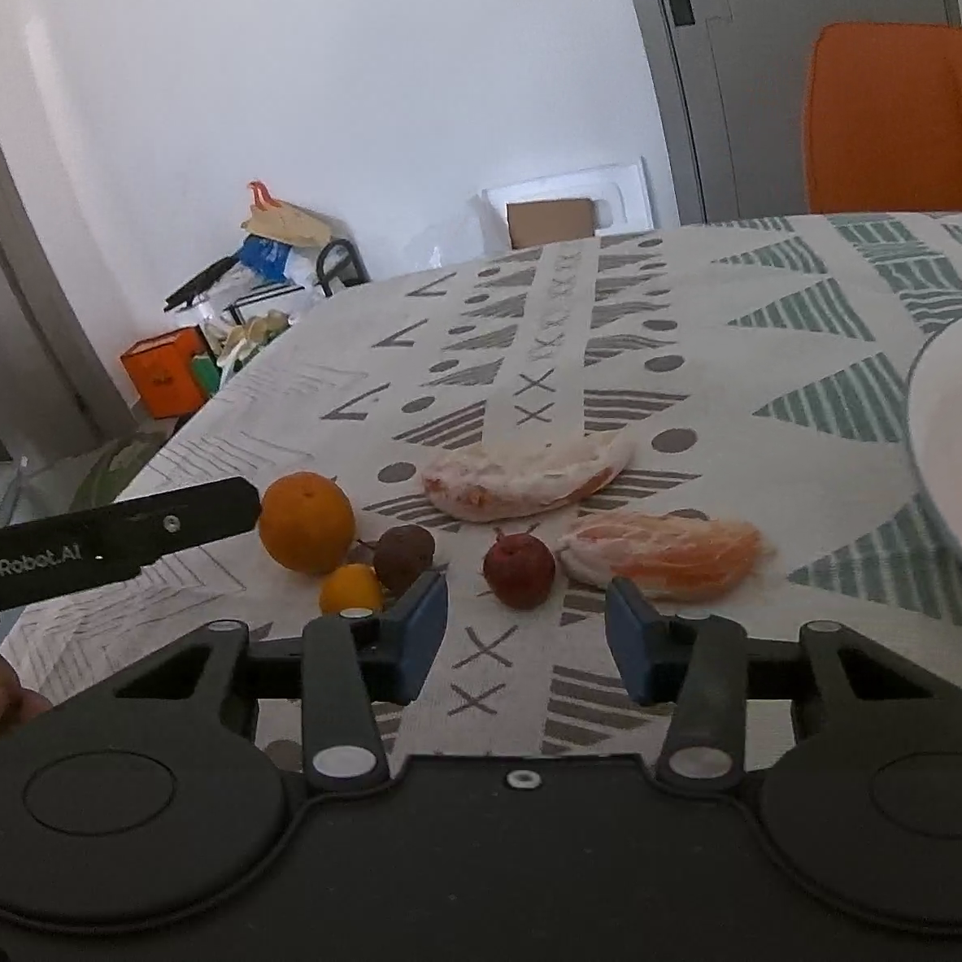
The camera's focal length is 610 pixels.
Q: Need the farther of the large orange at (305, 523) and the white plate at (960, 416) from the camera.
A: The large orange
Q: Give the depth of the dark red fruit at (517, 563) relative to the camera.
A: 19 cm
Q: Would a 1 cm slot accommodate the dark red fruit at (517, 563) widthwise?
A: No
